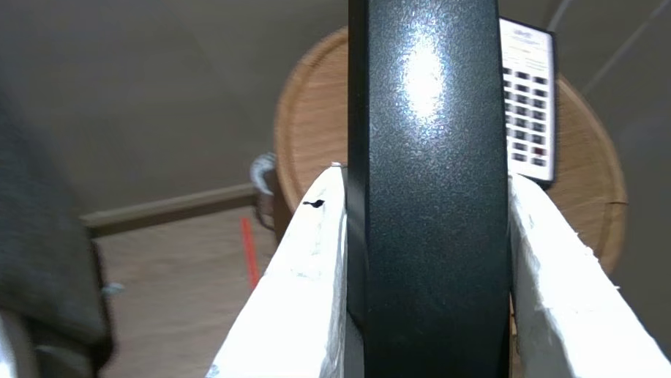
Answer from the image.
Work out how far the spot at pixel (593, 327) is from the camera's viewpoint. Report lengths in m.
Around 0.066m.

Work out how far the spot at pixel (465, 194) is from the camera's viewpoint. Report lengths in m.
Around 0.094m.

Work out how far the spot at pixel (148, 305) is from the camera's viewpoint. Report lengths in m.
Around 1.018m.

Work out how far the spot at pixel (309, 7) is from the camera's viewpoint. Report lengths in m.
Around 0.674m.

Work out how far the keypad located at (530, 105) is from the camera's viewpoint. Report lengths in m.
Around 0.516m.

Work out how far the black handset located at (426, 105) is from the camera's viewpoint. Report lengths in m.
Around 0.099m.

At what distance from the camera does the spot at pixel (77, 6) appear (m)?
Around 0.579m.

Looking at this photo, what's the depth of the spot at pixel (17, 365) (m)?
Around 0.547m.

